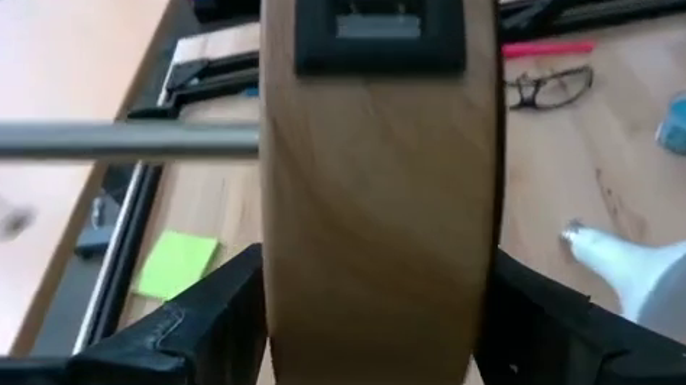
Query: How far away does the round wooden disc at (381, 167) sit from the point where this was shot (cm)? A rough figure will do.
Result: 6 centimetres
Query: How far away does the point at (62, 275) sit from the point where this was shot (cm)? A rough figure will do.
Result: 58 centimetres
Query: How far away does the point at (636, 171) sit from the point where this was shot (cm)? A rough figure will do.
Result: 46 centimetres
Query: How far away does the point at (400, 52) sit from the point where this was shot (cm)? A rough figure will do.
Result: 6 centimetres
Query: How far away does the point at (319, 345) sit from the point where this was shot (cm)? A rough figure will do.
Result: 7 centimetres
Query: How far away does the point at (227, 329) sit from the point where this was shot (cm)? A rough figure will do.
Result: 7 centimetres
Query: Where along the depth axis is the point at (531, 165), counting from the camera (cm)? A rough figure will do.
Result: 49 centimetres
Query: How far apart are the point at (227, 329) and the round wooden disc at (381, 167) in real space, point to point (cm)? A rough figure will do.
Result: 3 centimetres
